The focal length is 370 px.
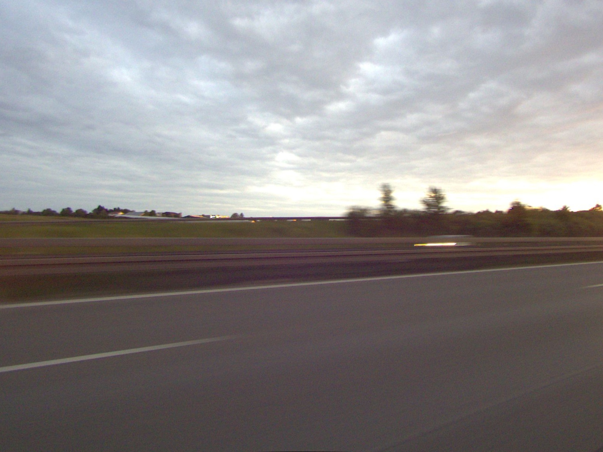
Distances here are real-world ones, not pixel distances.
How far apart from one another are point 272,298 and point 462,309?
372cm

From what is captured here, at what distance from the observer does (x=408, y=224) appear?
5236cm

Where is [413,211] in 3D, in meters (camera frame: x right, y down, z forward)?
(16.29, -2.07, 53.50)

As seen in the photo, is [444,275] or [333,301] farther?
[444,275]

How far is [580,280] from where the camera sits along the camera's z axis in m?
10.8

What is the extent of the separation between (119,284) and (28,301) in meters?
2.23

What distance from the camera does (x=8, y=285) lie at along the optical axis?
7.98m

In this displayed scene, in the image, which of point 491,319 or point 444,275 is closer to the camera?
point 491,319

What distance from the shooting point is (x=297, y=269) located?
13127 millimetres

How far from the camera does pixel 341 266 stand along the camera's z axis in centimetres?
1407

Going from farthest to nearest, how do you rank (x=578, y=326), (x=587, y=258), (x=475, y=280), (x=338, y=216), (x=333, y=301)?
(x=338, y=216) > (x=587, y=258) > (x=475, y=280) > (x=333, y=301) > (x=578, y=326)

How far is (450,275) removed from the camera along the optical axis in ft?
38.1

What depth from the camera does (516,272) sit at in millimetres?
12762

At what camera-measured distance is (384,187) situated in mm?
54167

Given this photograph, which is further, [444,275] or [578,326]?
[444,275]

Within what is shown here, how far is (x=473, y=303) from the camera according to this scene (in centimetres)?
739

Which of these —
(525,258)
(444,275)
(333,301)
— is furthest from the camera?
(525,258)

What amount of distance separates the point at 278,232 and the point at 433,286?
112ft

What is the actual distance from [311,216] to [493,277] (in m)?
40.2

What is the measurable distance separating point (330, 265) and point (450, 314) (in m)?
7.67

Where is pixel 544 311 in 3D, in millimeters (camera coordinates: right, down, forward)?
(4468, 1512, 6743)

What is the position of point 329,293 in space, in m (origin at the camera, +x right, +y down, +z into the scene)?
(0.62, 1.45, 8.29)

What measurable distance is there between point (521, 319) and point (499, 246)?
11.4 meters
